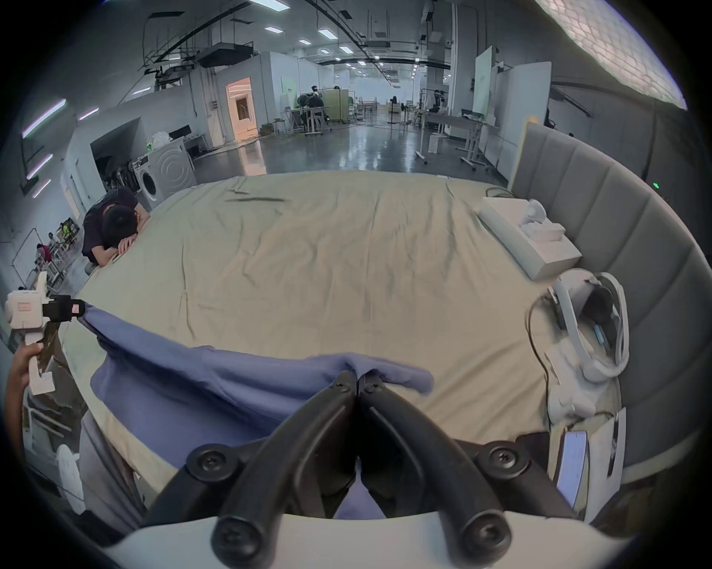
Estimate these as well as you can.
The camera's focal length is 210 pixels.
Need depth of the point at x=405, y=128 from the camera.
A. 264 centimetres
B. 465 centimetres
B. 465 centimetres
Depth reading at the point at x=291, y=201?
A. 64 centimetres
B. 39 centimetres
A. 64 centimetres
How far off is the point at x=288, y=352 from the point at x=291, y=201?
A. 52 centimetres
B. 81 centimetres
A. 52 centimetres
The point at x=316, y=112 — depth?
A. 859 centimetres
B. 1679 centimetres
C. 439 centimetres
C. 439 centimetres
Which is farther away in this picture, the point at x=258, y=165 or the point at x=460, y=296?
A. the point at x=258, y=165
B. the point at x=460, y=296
A. the point at x=258, y=165
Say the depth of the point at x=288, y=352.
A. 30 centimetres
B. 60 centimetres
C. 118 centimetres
A. 30 centimetres
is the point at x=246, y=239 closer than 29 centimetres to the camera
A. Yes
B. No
B. No
